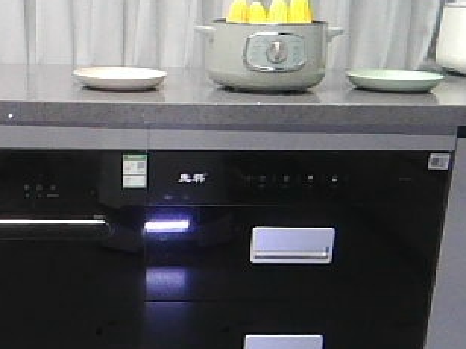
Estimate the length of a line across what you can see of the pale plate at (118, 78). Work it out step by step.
Actual span ≈ 17.5 cm
Opposite edges: (74, 77), (162, 80)
Span in pixels = √((162 − 74)² + (80 − 77)²) = 88 px
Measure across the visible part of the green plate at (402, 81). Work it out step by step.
Actual span ≈ 17.8 cm
Opposite edges: (349, 79), (440, 83)
Span in pixels = √((440 − 349)² + (83 − 79)²) = 91 px
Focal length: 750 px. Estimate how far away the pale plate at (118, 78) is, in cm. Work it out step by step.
Depth = focal length × actual span / span in pixels = 750 × 17.5 / 88 = 149.1 cm
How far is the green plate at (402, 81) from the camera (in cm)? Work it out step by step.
Depth = focal length × actual span / span in pixels = 750 × 17.8 / 91 = 146.7 cm
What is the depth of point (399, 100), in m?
1.422
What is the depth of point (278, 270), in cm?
152.8
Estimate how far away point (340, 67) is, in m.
1.969
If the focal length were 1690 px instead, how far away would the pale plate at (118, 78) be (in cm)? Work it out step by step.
Depth = focal length × actual span / span in pixels = 1690 × 17.5 / 88 = 336.1 cm
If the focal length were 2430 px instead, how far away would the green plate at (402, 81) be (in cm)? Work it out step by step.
Depth = focal length × actual span / span in pixels = 2430 × 17.8 / 91 = 475.3 cm
